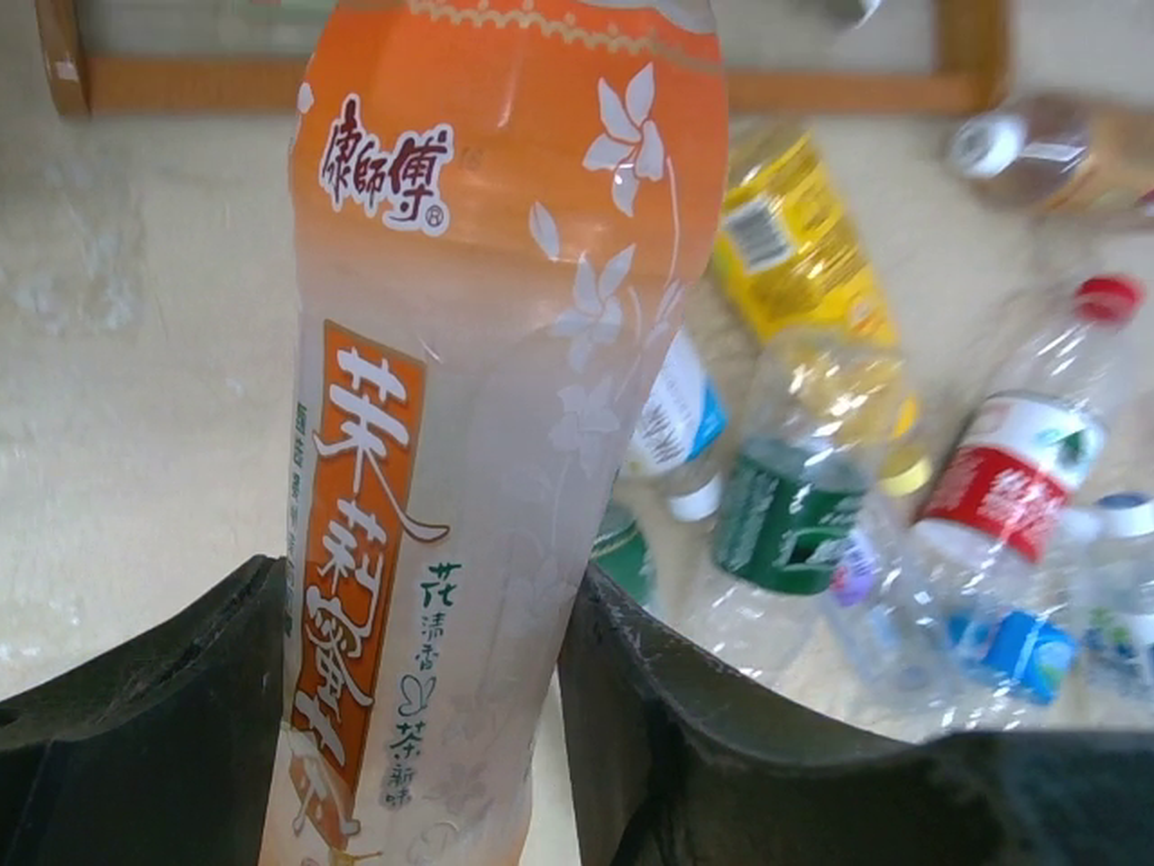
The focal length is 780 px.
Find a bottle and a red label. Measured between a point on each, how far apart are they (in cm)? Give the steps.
Bottle: at (1104, 161), depth ~ 42.5 cm
Red label: at (998, 497), depth ~ 43.1 cm
Gap across the image ~ 19.4 cm
Depth gap = 43.1 - 42.5 = 0.6 cm
Straight-line distance = sqrt(gap across the image**2 + depth gap**2) = sqrt(19.4**2 + 0.6**2) = 19.4 cm
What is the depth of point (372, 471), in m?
0.10
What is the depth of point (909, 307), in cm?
46.7
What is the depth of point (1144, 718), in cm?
49.8
